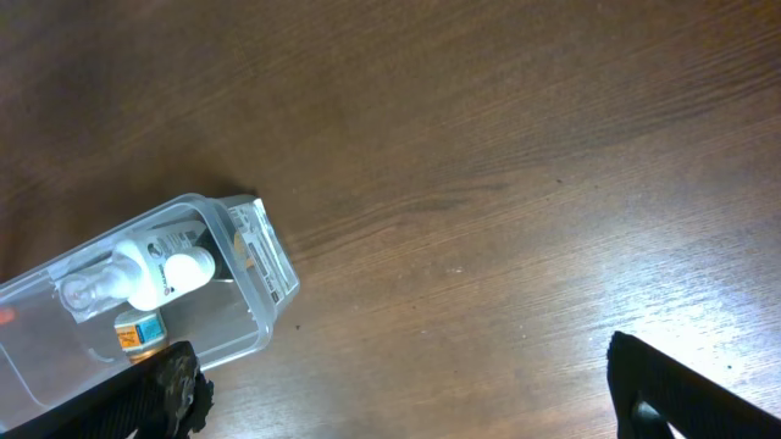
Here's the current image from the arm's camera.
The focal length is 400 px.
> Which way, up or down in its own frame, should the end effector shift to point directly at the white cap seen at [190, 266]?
Down
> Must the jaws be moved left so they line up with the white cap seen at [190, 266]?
Yep
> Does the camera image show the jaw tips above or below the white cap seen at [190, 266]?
Below
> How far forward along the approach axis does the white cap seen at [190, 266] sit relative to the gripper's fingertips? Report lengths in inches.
6.8 inches
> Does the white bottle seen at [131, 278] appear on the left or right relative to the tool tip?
Left
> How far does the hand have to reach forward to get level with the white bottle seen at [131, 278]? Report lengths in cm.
18.0 centimeters
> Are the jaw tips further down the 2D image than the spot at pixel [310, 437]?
Nope
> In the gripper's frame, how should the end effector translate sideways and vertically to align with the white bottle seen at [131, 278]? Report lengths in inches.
Left by 7.7 inches, down by 3.8 inches
